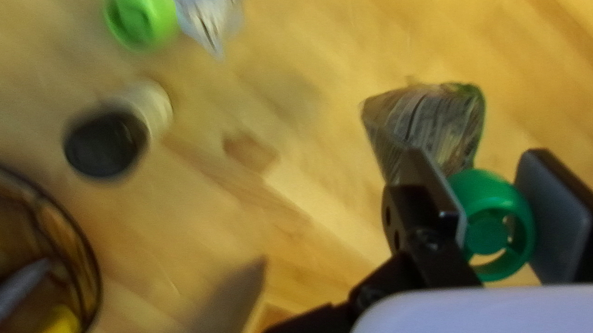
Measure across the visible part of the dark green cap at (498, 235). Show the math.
Actual size ≈ 3.4 cm
Edges: (483, 170), (508, 277)
Size in the image = √((508 − 483)² + (277 − 170)²) = 110 px
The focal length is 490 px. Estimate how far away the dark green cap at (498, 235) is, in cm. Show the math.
Depth = focal length × actual size ÷ size in the image = 490 × 3.4 ÷ 110 = 15.1 cm
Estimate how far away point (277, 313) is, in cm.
40.6
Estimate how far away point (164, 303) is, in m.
0.460
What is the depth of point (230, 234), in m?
0.430
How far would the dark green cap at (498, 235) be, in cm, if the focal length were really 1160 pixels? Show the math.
Depth = focal length × actual size ÷ size in the image = 1160 × 3.4 ÷ 110 = 35.9 cm
